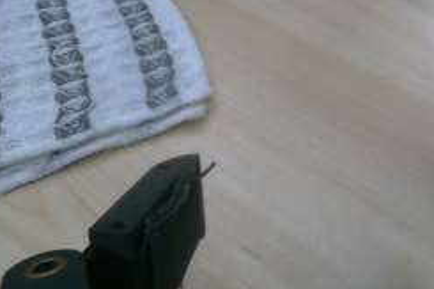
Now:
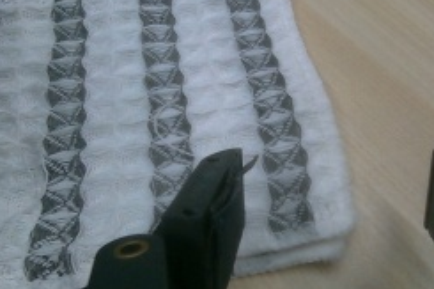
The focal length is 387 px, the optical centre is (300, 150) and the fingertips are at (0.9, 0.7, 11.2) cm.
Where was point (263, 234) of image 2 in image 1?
[142, 110]
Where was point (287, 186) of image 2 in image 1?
[160, 81]
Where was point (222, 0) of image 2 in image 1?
out of view
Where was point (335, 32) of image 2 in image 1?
out of view
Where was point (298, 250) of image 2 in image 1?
[170, 116]
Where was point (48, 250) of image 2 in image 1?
out of view
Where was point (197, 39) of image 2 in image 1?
[84, 3]
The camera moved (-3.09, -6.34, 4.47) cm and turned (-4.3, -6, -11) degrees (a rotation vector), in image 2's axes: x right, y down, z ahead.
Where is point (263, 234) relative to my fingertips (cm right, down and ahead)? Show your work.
In image 1: (142, 110)
Lens distortion: small
With the camera's turn undone = (142, 110) rotated by (4.3, 6, 11) degrees = (198, 57)
Disparity in y = 57 - 234 = -177 px
Pixels from centre = 57 - 150 = -93 px
Depth = (focal length * move down - pixels from centre * move ahead) / disparity = (387 * (-6.34) - (-93) * 4.47) / (-177) = (-2453.58 - (-415.71)) / (-177) = -2037.87 / (-177) = 11.5 cm
Right of the camera = (x - centre x) * depth / focal length = (263 - 300) * 11.5 / 387 = -1.1 cm
Down from the camera = (y - centre y) * depth / focal length = (234 - 150) * 11.5 / 387 = 2.5 cm
Offset = (right, down, depth) - fingertips = (-1.1, 2.5, 11.5) - (0.9, 0.7, 11.2) = (-2.0, 1.8, 0.3) cm
If I closed now, would that point be between the fingertips? no
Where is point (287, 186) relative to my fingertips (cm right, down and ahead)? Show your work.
In image 1: (160, 81)
Lens distortion: small
With the camera's turn undone = (160, 81) rotated by (4.3, 6, 11) degrees = (220, 32)
Disparity in y = 32 - 186 = -154 px
Pixels from centre = 32 - 150 = -118 px
Depth = (focal length * move down - pixels from centre * move ahead) / disparity = (387 * (-6.34) - (-118) * 4.47) / (-154) = (-2453.58 - (-527.46)) / (-154) = -1926.12 / (-154) = 12.5 cm
Right of the camera = (x - centre x) * depth / focal length = (287 - 300) * 12.5 / 387 = -0.4 cm
Down from the camera = (y - centre y) * depth / focal length = (186 - 150) * 12.5 / 387 = 1.2 cm
Offset = (right, down, depth) - fingertips = (-0.4, 1.2, 12.5) - (0.9, 0.7, 11.2) = (-1.3, 0.5, 1.3) cm
If I closed now, would that point be between the fingertips? maybe
